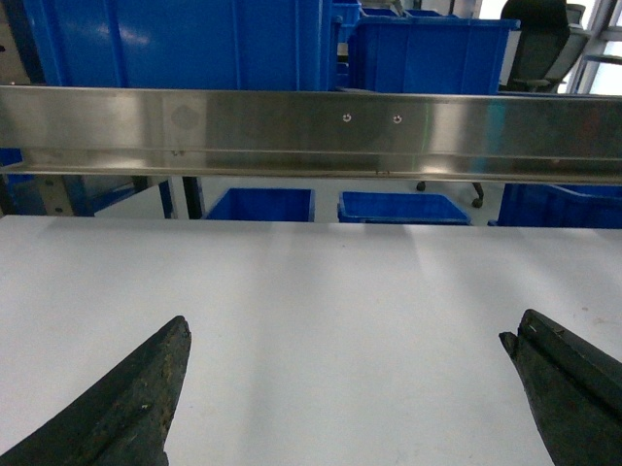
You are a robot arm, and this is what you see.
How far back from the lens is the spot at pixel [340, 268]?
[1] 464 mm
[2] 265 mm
[1]
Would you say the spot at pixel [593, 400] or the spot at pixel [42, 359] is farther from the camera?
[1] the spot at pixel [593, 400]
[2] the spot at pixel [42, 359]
[2]
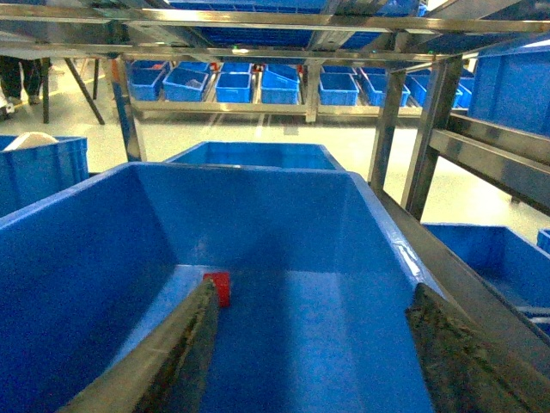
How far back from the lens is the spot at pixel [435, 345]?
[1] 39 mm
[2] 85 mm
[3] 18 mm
[2]
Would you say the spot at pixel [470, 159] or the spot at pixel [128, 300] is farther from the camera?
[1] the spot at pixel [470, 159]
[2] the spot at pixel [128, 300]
[1]
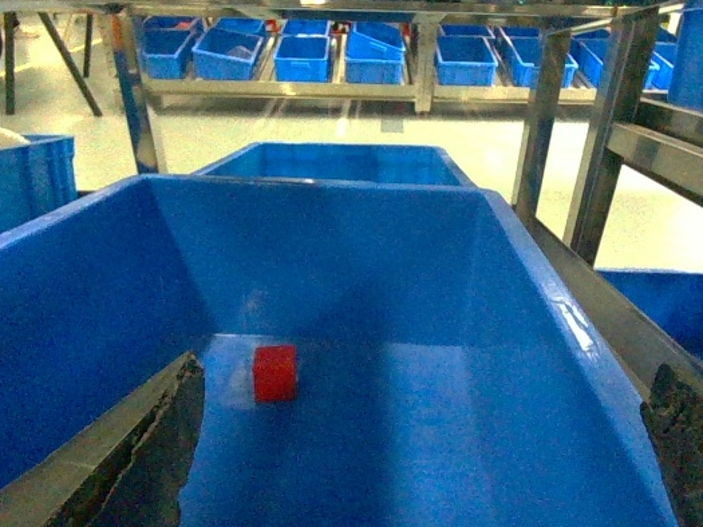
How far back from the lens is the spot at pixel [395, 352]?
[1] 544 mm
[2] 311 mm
[1]
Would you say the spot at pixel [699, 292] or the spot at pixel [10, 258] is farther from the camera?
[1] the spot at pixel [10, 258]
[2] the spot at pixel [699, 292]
[2]
